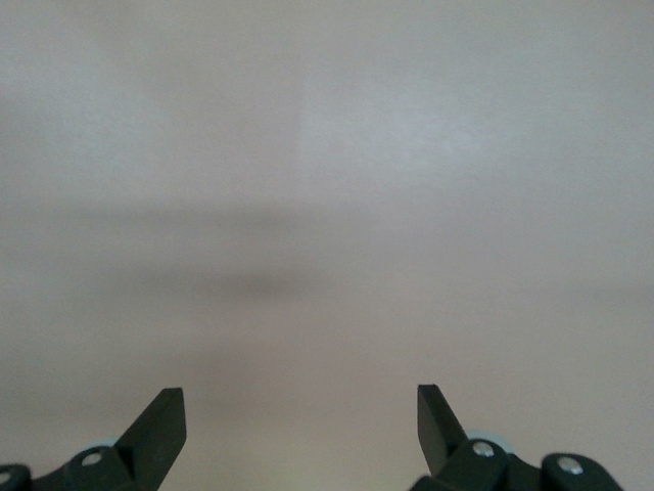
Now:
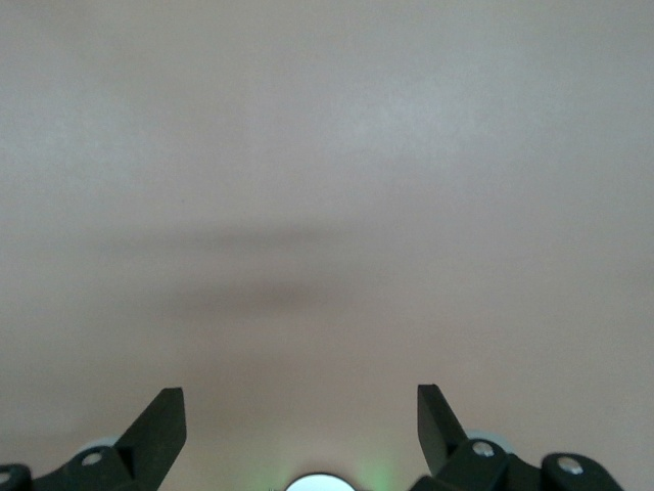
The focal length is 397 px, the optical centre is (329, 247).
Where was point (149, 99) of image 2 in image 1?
[192, 111]
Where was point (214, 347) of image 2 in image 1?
[239, 383]
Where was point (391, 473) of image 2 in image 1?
out of view
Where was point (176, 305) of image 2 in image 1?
[201, 336]
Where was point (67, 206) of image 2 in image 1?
[89, 220]
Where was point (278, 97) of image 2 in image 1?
[335, 121]
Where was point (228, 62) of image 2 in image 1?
[284, 78]
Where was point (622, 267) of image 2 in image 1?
out of view
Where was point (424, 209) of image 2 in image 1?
[482, 253]
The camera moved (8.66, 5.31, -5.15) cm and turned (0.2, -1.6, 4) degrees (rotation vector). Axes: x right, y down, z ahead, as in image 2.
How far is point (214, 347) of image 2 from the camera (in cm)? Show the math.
Same point in image 1: (239, 383)
Lens distortion: small
With the camera's turn undone = (239, 383) rotated by (-0.2, 1.6, -4) degrees = (260, 389)
Disparity in x = 260 - 214 = 46 px
Pixels from centre = 260 - 329 = -69 px
Depth = (focal length · move right - pixels from centre · move ahead) / disparity = (397 · 8.66 - (-69) · (-5.15)) / 46 = (3438.02 - 355.35) / 46 = 3082.67 / 46 = 67.0 cm
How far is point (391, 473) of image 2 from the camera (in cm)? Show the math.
Same point in image 1: out of view, so can't triangulate
Estimated depth ≈ 70.0 cm
